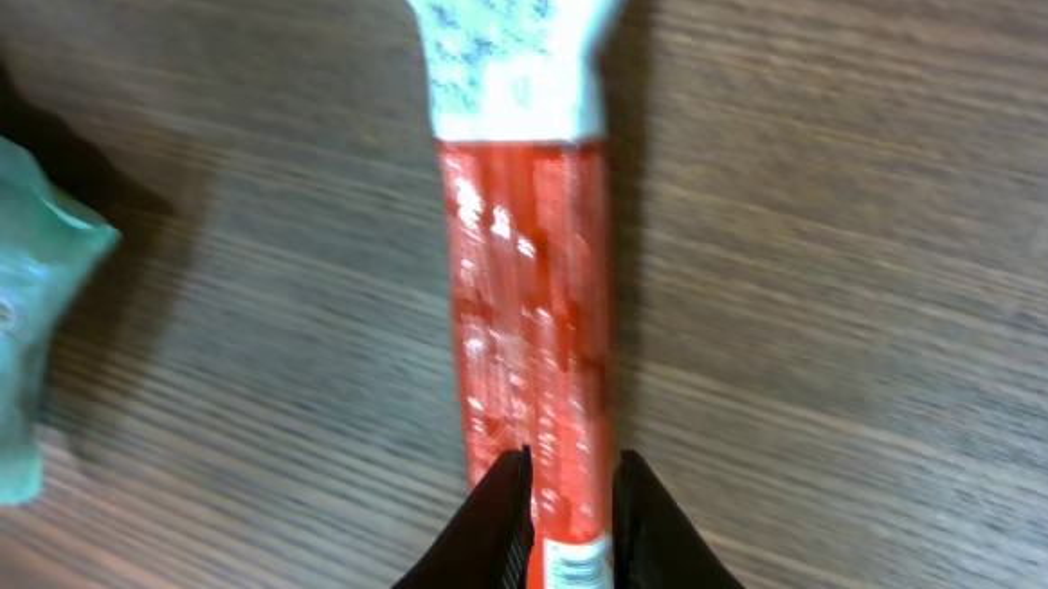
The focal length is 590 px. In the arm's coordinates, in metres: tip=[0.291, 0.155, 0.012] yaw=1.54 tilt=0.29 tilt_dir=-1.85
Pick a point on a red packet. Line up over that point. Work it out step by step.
Red packet: pixel (517, 0)
Where the gripper would land: (585, 439)
Offset right in the image ≈ -0.012 m
Offset up in the image ≈ 0.072 m
Image right, in the arm's axes = (cos(yaw), sin(yaw)) = (cos(1.54), sin(1.54)) = (0.031, 1.000)
Image up, in the arm's axes = (-sin(yaw), cos(yaw)) = (-1.000, 0.031)
Move = offset right × image right + offset up × image up = -0.012 × (0.031, 1.000) + 0.072 × (-1.000, 0.031) = (-0.072, -0.010) m
New position = tip + move = (0.291, 0.155) + (-0.072, -0.010) = (0.219, 0.145) m
Length of the move = √((-0.072)² + (-0.010)²) = 0.073 m
Lined up before moving (within 0.02 m)? 0.073 ≥ 0.02, so no
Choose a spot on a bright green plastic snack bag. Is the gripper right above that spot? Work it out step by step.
Bright green plastic snack bag: pixel (58, 238)
Where the gripper would land: (585, 439)
Offset right in the image ≈ -0.112 m
Offset up in the image ≈ 0.029 m
Image right, in the arm's axes = (cos(yaw), sin(yaw)) = (cos(1.54), sin(1.54)) = (0.031, 1.000)
Image up, in the arm's axes = (-sin(yaw), cos(yaw)) = (-1.000, 0.031)
Move = offset right × image right + offset up × image up = -0.112 × (0.031, 1.000) + 0.029 × (-1.000, 0.031) = (-0.032, -0.111) m
New position = tip + move = (0.291, 0.155) + (-0.032, -0.111) = (0.259, 0.044) m
Length of the move = √((-0.032)² + (-0.111)²) = 0.116 m
Lined up (within 0.02 m)? 0.116 ≥ 0.02, so no
